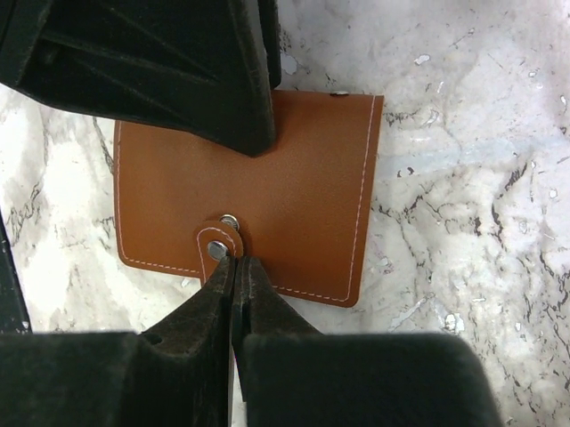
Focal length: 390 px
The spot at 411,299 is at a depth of 154 mm.
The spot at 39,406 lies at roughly 29 mm from the camera.
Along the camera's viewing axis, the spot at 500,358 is 149 mm out.
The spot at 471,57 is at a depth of 138 mm.
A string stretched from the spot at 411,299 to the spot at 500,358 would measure 38 mm.
